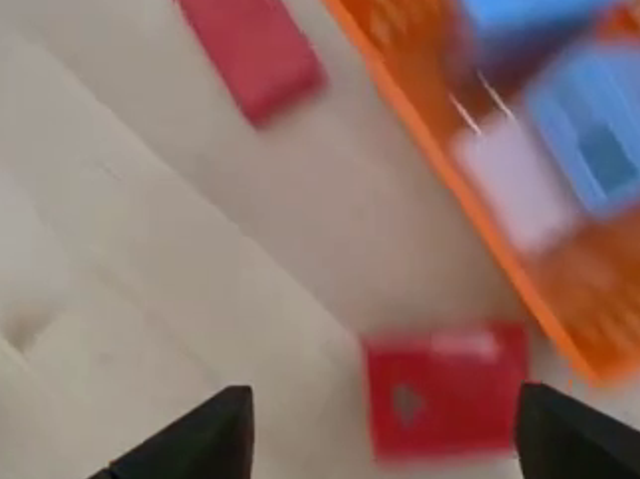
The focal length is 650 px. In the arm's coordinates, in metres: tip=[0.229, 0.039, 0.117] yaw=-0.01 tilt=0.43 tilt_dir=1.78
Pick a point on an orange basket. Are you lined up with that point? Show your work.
Orange basket: at (633, 140)
Going straight down, the gripper lands at: (396, 379)
Gap right in the image ≈ 0.070 m
Gap up in the image ≈ 0.073 m
Image right, in the arm's axes = (cos(yaw), sin(yaw)) = (cos(-0.01), sin(-0.01)) = (1.000, -0.010)
Image up, in the arm's axes = (-sin(yaw), cos(yaw)) = (0.010, 1.000)
Move = gap right · image right + gap up · image up = 0.070 · (1.000, -0.010) + 0.073 · (0.010, 1.000) = (0.071, 0.072) m
Target = tip + move = (0.229, 0.039) + (0.071, 0.072) = (0.300, 0.111) m
Distance to move = √(0.071² + 0.072²) = 0.101 m
Lined up (within 0.02 m)? 0.101 ≥ 0.02, so no
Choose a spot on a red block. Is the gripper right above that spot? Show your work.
Red block: at (444, 392)
Going straight down, the gripper lands at: (396, 379)
Gap right in the image ≈ 0.015 m
Gap up in the image ≈ -0.004 m
Image right, in the arm's axes = (cos(yaw), sin(yaw)) = (cos(-0.01), sin(-0.01)) = (1.000, -0.010)
Image up, in the arm's axes = (-sin(yaw), cos(yaw)) = (0.010, 1.000)
Move = gap right · image right + gap up · image up = 0.015 · (1.000, -0.010) + (-0.004) · (0.010, 1.000) = (0.015, -0.004) m
Target = tip + move = (0.229, 0.039) + (0.015, -0.004) = (0.244, 0.035) m
Distance to move = √(0.015² + (-0.004)²) = 0.016 m
Lined up (within 0.02 m)? 0.016 < 0.02, so yes
